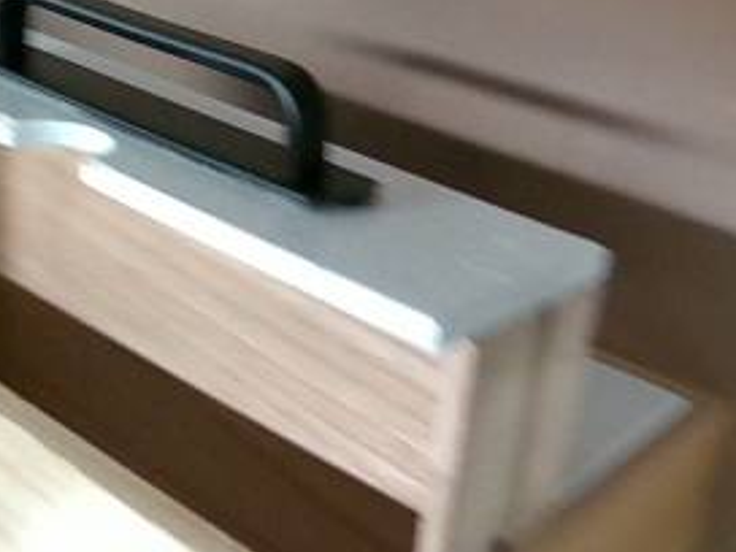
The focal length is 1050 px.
What's the depth to the point at [634, 328]? No need to be exact. Say it as you would aloud. Answer: Forty centimetres
the depth at the point at [426, 193]? No need to be exact. Say it as you would aloud. Answer: Thirty-three centimetres
What's the straight distance from the point at [577, 336] over to the point at [420, 326]? No need to be exact. Say it as you would aloud. Answer: Eight centimetres
Is it more than 60 centimetres from the camera to the point at [639, 469]? (yes/no) Answer: No
Farther one, the point at [577, 336] or the point at [420, 326]? Answer: The point at [577, 336]
Is the point at [201, 215] less than 17 centimetres out from the lens? (yes/no) Answer: No
How far away does the point at [575, 326] sit from the point where this was shot? No need to be exact. Say it as you would aloud. Answer: Thirty centimetres
Using depth, how far is the point at [426, 193] from the point at [634, 328]? No need to be exact. Say it as you would aloud. Answer: Twelve centimetres
